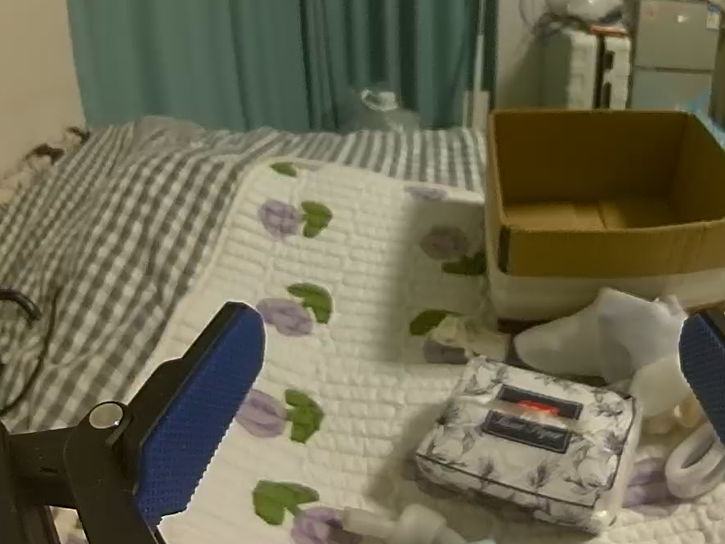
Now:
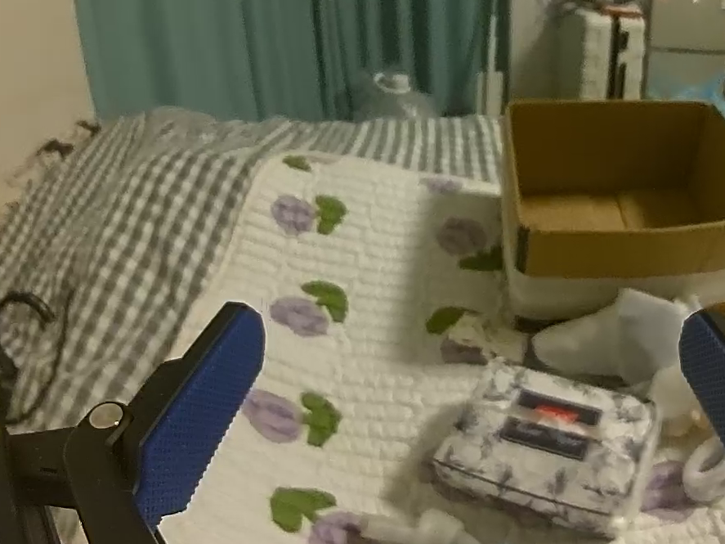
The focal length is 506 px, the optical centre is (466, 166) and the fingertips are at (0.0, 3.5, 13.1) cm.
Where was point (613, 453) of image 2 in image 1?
[594, 446]
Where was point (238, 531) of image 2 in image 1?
[221, 524]
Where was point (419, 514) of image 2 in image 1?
[402, 510]
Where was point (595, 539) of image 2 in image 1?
[578, 534]
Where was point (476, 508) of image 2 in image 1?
[459, 504]
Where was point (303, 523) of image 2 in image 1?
[286, 516]
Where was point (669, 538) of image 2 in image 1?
[653, 534]
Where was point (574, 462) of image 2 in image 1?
[555, 455]
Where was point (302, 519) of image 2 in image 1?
[284, 512]
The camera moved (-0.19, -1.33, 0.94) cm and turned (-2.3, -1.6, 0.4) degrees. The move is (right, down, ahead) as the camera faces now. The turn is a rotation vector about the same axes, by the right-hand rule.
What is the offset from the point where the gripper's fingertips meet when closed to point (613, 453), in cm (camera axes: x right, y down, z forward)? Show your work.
Same point in image 1: (594, 446)
Lens distortion: too large to triangulate
Depth by eye ≈ 23.6 cm
Right of the camera ≈ 8.1 cm
Down from the camera ≈ 15.7 cm
Offset = (right, down, depth) − fingertips = (8.1, 15.7, 23.6) − (0.0, 3.5, 13.1) = (8.1, 12.2, 10.5) cm
Is that point where the fingertips would close? no
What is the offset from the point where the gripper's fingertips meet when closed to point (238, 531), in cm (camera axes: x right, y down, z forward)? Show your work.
Same point in image 1: (221, 524)
Lens distortion: too large to triangulate
Depth by eye ≈ 20.7 cm
Right of the camera ≈ -12.8 cm
Down from the camera ≈ 20.5 cm
Offset = (right, down, depth) − fingertips = (-12.8, 20.5, 20.7) − (0.0, 3.5, 13.1) = (-12.8, 17.0, 7.6) cm
Is that point where the fingertips would close? no
